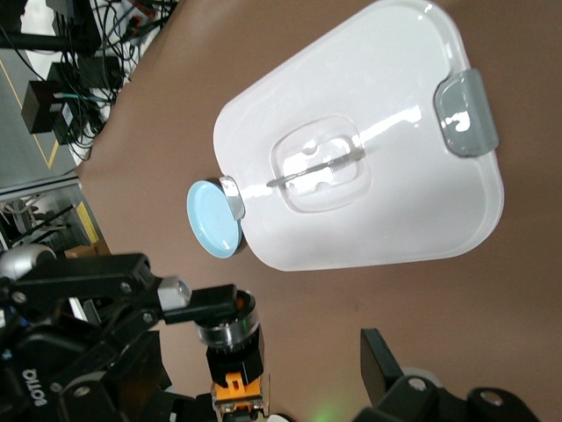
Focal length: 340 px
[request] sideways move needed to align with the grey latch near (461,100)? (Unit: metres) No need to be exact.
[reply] Right 0.15 metres.
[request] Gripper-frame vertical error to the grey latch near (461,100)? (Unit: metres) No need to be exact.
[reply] Up 0.13 metres.
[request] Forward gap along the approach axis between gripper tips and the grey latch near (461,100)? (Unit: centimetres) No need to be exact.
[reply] About 12 centimetres.
